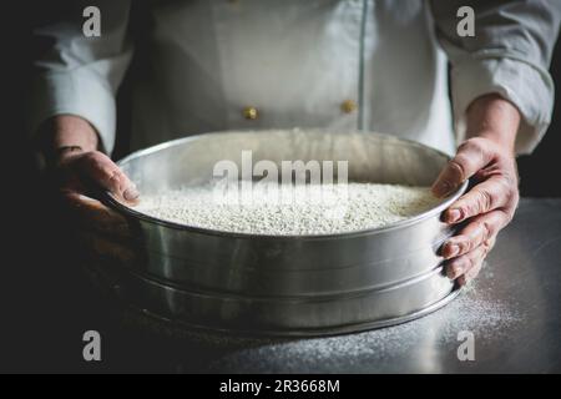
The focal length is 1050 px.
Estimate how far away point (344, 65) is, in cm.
132.9
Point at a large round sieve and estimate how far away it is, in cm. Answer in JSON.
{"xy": [284, 262], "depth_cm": 93.9}
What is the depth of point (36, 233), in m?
1.243
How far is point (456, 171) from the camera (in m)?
1.059
